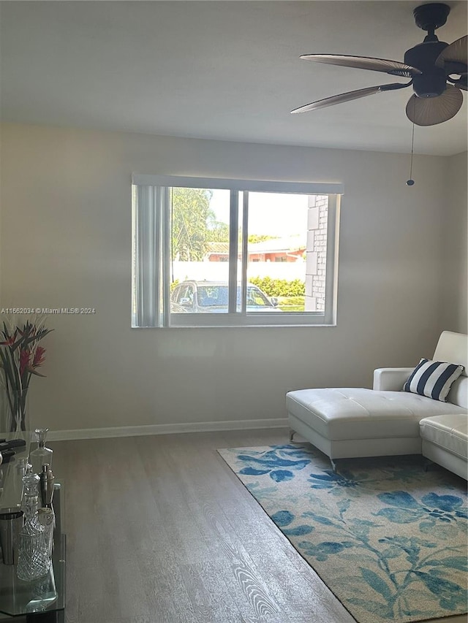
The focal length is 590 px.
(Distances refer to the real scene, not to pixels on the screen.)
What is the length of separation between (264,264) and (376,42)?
104 inches

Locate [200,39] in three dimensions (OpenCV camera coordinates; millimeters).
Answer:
(-156, -1276, 2777)

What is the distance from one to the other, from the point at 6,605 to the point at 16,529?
306mm

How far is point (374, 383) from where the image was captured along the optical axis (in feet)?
16.3

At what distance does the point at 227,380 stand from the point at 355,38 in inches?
122

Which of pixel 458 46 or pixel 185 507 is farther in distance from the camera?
pixel 185 507

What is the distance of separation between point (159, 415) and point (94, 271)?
132 cm

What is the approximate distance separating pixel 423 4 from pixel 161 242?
2.94m

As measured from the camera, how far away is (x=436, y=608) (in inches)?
98.1

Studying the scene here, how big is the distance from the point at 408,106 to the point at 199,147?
2480 mm

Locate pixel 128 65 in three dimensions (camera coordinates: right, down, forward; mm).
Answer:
(-560, -1306, 3146)

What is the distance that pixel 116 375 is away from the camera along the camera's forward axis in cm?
489

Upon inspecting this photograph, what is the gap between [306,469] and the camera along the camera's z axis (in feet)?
13.6

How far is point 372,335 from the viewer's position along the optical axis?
5.51 metres

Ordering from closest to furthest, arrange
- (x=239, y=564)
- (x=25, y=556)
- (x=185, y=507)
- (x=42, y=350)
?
(x=25, y=556) < (x=239, y=564) < (x=185, y=507) < (x=42, y=350)

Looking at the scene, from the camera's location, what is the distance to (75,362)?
479cm

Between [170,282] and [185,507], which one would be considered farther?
[170,282]

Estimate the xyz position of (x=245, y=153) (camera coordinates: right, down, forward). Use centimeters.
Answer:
(10, -135, 506)

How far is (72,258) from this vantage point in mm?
4738

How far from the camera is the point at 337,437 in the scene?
13.1ft

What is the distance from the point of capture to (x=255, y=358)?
5223 millimetres

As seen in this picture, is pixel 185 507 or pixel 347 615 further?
pixel 185 507

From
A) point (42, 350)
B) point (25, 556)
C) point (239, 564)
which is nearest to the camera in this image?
point (25, 556)
